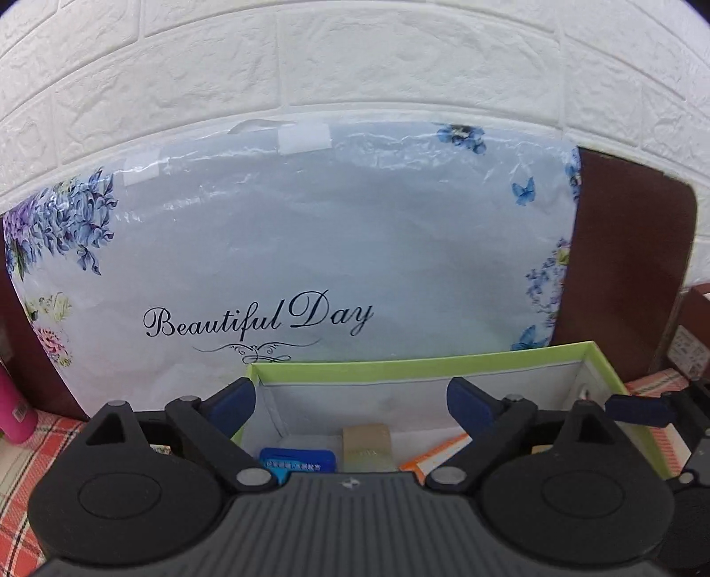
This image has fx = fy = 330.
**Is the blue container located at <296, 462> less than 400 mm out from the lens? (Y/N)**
Y

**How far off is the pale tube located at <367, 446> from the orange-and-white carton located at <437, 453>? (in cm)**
5.8 cm

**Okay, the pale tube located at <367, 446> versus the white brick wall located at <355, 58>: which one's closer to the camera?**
The white brick wall

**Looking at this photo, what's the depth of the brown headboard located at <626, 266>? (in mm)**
217 mm

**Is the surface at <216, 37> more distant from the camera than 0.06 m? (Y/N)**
Y

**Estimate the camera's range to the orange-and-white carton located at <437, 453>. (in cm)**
23.5 cm

